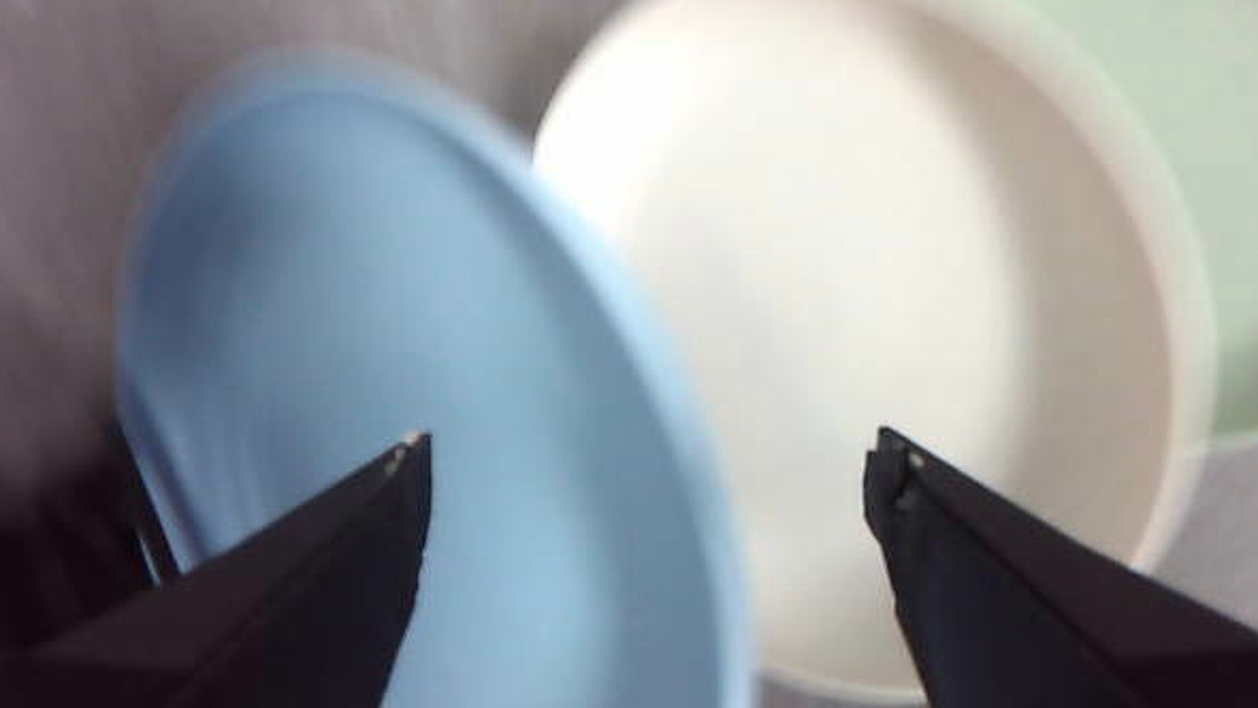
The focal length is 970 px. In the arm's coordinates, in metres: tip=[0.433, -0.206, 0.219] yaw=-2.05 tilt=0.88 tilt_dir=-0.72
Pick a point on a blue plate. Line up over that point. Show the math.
Blue plate: at (355, 271)
Spot straight below the gripper: (541, 577)
Offset right in the image ≈ -0.048 m
Offset up in the image ≈ 0.070 m
Image right, in the arm's axes = (cos(yaw), sin(yaw)) = (cos(-2.05), sin(-2.05)) = (-0.461, -0.887)
Image up, in the arm's axes = (-sin(yaw), cos(yaw)) = (0.887, -0.461)
Move = offset right * image right + offset up * image up = -0.048 * (-0.461, -0.887) + 0.070 * (0.887, -0.461) = (0.084, 0.010) m
Target = tip + move = (0.433, -0.206) + (0.084, 0.010) = (0.517, -0.196) m
Distance to move = sqrt(0.084^2 + 0.010^2) = 0.085 m
Already lined up (within 0.02 m)? 0.085 >= 0.02, so no
